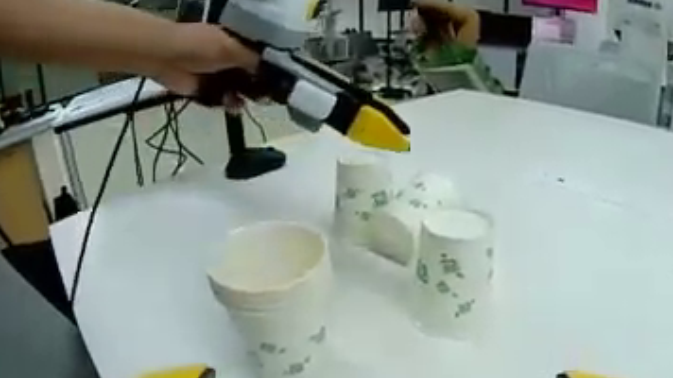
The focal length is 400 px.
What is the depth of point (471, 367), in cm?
25.7
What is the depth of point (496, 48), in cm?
440.2
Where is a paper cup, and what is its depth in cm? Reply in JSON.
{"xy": [428, 193], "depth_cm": 38.4}
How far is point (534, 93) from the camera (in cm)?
116.3
